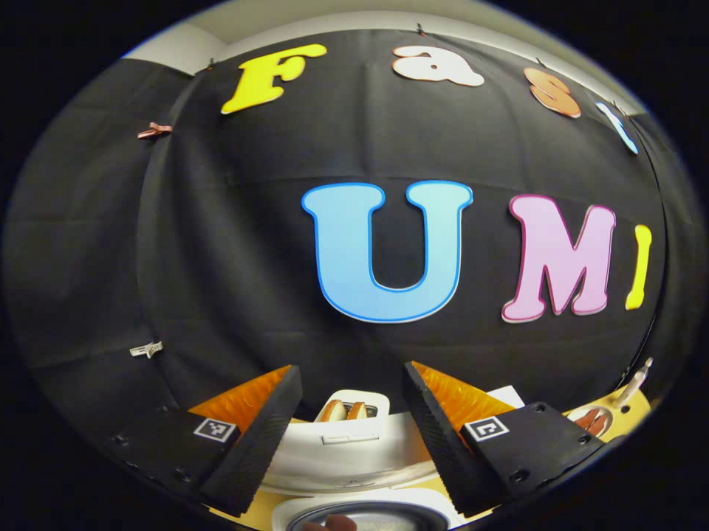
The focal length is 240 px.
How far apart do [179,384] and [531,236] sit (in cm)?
100.7

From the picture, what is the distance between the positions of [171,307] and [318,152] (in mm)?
579

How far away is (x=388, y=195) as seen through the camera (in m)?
0.419

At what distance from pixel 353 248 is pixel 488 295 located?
286mm

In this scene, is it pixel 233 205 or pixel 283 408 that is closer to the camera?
pixel 283 408

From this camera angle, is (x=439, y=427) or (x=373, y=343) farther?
(x=373, y=343)

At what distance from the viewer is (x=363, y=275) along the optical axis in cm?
44.1

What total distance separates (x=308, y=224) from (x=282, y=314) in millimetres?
220

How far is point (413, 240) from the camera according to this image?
423 millimetres

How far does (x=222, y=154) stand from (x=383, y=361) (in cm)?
65.0

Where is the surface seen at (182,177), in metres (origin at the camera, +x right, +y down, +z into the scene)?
(-0.445, -0.266, 0.454)

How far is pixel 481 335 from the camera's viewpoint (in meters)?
0.415

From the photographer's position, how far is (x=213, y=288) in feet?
1.582

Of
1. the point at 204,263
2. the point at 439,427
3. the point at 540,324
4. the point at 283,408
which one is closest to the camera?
the point at 439,427

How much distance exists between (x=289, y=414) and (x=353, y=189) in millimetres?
411

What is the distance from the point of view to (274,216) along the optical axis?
1.474 feet

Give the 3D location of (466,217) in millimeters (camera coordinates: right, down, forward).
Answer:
(211, -103, 402)

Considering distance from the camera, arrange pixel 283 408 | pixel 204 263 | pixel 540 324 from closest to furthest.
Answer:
pixel 283 408
pixel 540 324
pixel 204 263

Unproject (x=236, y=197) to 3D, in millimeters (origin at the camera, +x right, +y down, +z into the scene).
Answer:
(-257, -172, 452)

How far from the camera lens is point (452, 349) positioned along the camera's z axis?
42.8 centimetres

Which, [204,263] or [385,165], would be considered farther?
[204,263]

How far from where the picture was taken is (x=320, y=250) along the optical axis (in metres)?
0.444

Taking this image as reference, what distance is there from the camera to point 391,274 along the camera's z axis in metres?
0.435
